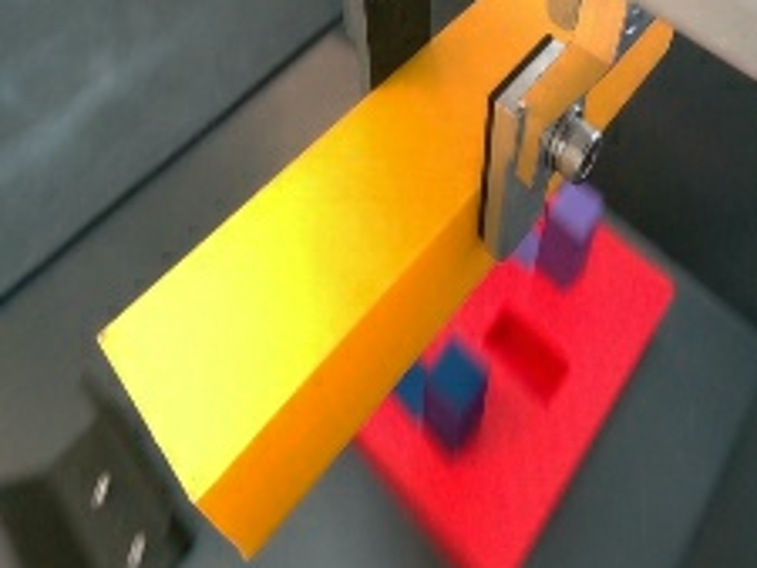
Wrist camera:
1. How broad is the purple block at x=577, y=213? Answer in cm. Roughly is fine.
3 centimeters
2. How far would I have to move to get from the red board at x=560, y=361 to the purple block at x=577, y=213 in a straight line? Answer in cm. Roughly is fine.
9 centimeters
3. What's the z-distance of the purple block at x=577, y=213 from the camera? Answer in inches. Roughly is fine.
15 inches
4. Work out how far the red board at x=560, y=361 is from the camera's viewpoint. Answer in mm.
396 millimeters
